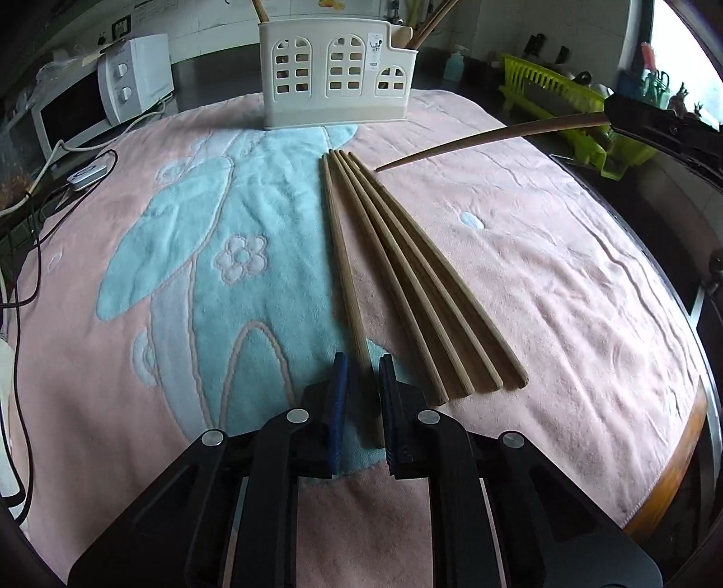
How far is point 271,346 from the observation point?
0.13 meters

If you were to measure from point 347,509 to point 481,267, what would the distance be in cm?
16.1

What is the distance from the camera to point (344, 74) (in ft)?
0.83

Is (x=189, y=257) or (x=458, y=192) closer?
(x=189, y=257)

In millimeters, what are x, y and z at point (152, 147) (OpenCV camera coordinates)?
(-308, -211, 274)

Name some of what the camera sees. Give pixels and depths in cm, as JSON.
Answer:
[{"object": "holder", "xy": [335, 75], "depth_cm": 25.2}]

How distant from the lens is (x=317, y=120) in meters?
0.29

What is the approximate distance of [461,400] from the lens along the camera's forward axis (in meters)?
0.12

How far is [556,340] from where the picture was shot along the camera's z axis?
14.5cm

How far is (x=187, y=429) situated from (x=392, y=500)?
9.8 centimetres

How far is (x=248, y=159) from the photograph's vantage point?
23.7 centimetres

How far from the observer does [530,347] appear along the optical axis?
0.14 metres

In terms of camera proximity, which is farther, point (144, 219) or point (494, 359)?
point (144, 219)

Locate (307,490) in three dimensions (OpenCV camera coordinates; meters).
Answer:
(-0.024, 0.082, 0.093)

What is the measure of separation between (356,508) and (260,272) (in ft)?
0.44

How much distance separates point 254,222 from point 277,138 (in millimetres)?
152

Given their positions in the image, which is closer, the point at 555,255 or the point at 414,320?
the point at 414,320

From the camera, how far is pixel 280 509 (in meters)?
0.04
